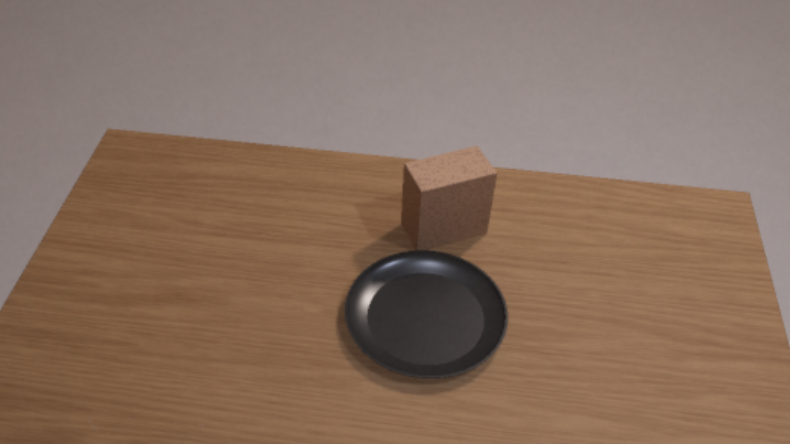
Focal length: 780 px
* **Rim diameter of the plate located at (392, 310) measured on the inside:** 5.9 inches
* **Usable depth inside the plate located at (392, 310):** 0.4 inches
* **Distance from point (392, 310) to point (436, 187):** 5.0 inches
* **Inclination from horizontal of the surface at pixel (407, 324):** 0 degrees
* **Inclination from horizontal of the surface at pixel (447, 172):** 0 degrees
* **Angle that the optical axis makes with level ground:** 45 degrees
